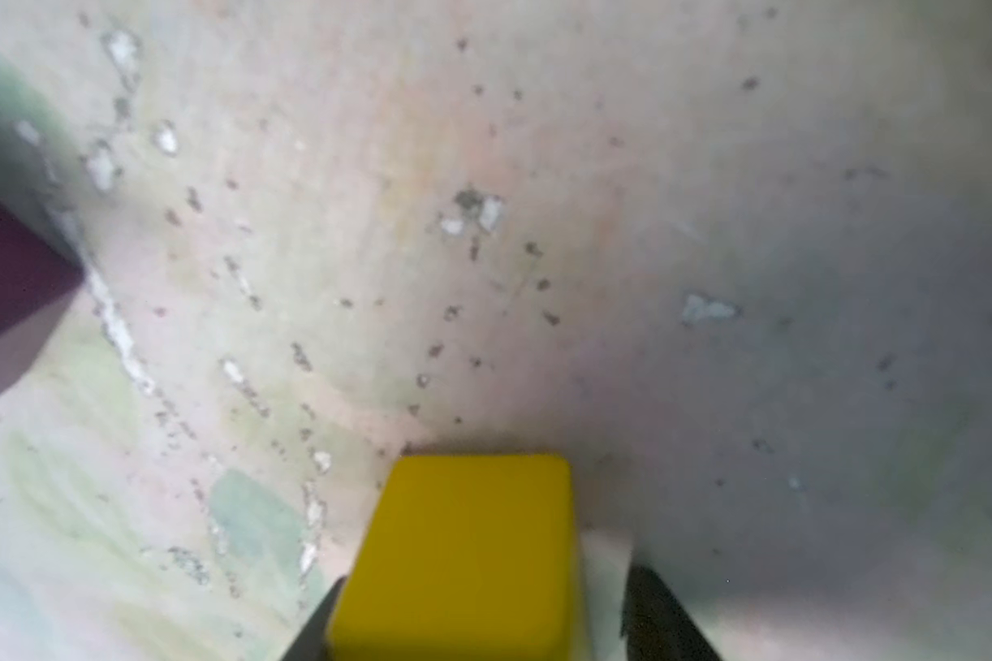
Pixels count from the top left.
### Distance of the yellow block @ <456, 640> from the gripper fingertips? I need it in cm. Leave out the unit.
3.4

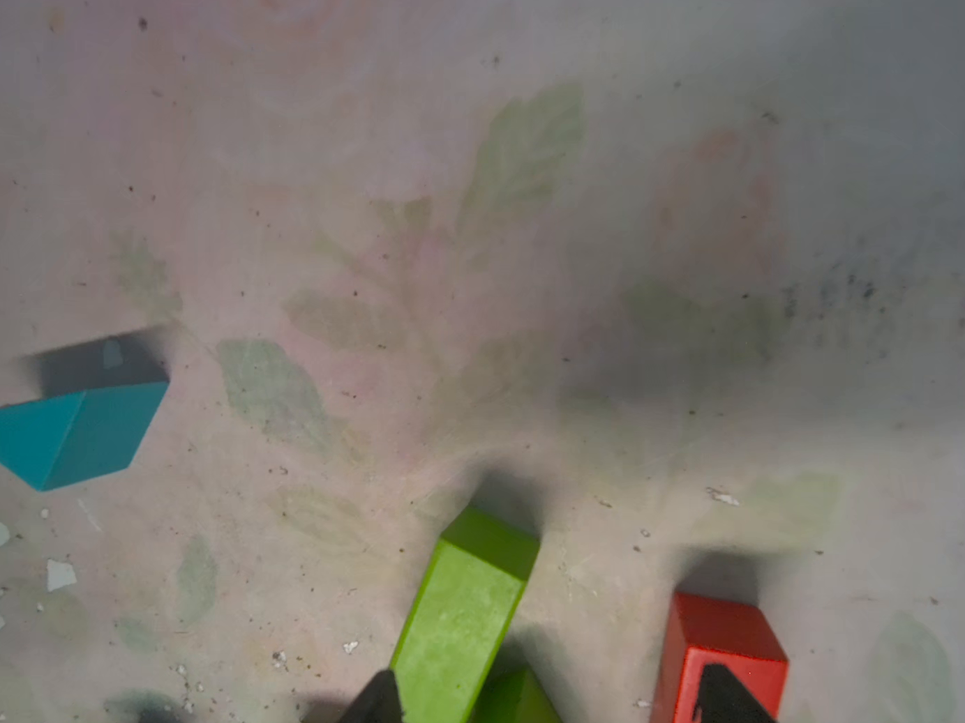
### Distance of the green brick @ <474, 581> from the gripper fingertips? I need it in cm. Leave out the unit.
5.1

